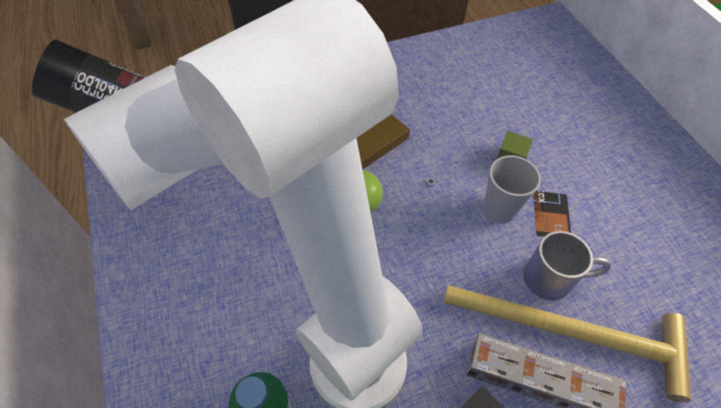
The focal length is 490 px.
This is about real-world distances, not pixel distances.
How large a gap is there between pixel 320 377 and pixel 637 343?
1.349 feet

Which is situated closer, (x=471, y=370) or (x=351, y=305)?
(x=351, y=305)

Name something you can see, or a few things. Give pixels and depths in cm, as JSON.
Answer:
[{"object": "card", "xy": [551, 212], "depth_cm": 78.0}, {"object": "box", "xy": [542, 376], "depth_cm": 60.4}, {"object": "hammer", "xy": [596, 335], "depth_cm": 64.7}, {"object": "cup", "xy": [512, 181], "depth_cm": 75.9}]

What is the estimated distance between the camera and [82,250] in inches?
43.31

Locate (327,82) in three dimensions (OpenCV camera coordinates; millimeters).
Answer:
(-18, -67, 272)

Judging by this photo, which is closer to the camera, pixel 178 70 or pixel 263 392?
pixel 178 70

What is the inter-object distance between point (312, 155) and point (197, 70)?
77 millimetres

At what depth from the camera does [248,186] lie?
0.32 meters

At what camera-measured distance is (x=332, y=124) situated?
0.28 metres

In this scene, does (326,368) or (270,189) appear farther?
(326,368)

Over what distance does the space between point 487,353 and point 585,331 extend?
14.2cm

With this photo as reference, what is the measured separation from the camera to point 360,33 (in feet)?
0.92

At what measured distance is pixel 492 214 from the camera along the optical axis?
75.4 centimetres

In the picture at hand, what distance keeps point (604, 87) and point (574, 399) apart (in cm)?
61.3

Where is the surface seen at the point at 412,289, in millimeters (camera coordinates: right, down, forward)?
(75, 122, 706)

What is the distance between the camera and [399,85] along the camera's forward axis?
93.6 cm

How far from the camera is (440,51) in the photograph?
992 millimetres

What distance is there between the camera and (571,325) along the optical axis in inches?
25.71
